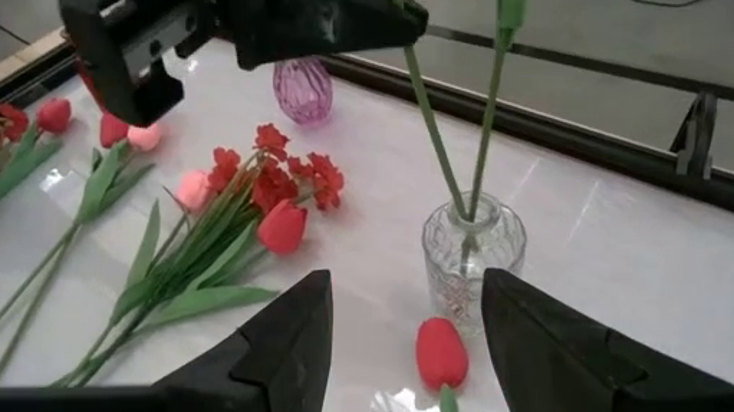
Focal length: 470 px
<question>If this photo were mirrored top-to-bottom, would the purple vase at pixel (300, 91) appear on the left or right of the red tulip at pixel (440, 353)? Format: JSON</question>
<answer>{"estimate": "left"}</answer>
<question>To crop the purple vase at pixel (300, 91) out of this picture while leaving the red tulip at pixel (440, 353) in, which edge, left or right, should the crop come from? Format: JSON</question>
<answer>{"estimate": "left"}</answer>
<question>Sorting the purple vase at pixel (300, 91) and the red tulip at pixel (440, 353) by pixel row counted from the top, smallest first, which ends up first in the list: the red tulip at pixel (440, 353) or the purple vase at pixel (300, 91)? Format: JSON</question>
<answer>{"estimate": "the purple vase"}</answer>
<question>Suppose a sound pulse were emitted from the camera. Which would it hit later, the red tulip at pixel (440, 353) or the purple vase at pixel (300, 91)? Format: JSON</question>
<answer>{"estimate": "the purple vase"}</answer>
